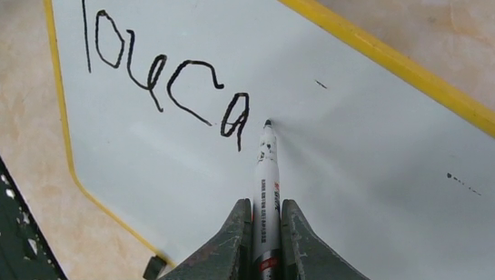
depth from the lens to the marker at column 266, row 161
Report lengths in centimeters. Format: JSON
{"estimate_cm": 16}
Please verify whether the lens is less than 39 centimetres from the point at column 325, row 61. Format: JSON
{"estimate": true}
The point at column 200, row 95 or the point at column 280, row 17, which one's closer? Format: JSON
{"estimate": "point at column 280, row 17"}
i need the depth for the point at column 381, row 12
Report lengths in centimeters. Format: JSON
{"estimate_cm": 37}
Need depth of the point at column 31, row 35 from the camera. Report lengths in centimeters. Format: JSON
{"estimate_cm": 45}
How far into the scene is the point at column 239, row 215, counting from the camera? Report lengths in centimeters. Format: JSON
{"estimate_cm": 12}
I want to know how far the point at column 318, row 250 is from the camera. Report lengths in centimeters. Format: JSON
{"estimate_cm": 9}
